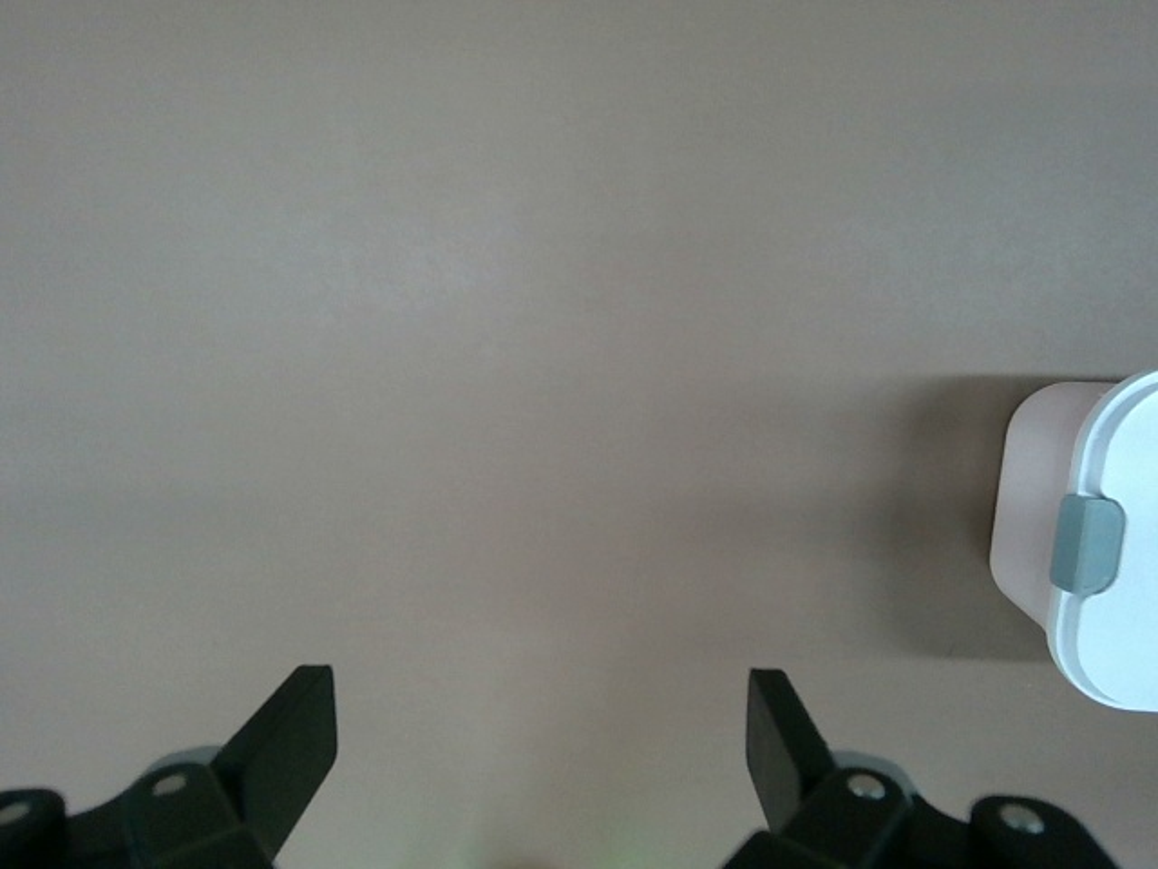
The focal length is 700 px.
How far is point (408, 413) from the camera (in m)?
0.617
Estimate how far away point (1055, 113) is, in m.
0.558
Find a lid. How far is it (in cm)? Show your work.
Pixel: (1104, 607)
Edges: (1102, 399), (1102, 701)
Size in pixels = 701 - 399 = 302 px
Actual size ≈ 20.8 cm
Depth = focal length * actual size / size in pixels = 700 * 20.8 / 302 = 48.2 cm
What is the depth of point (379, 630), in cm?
65.1
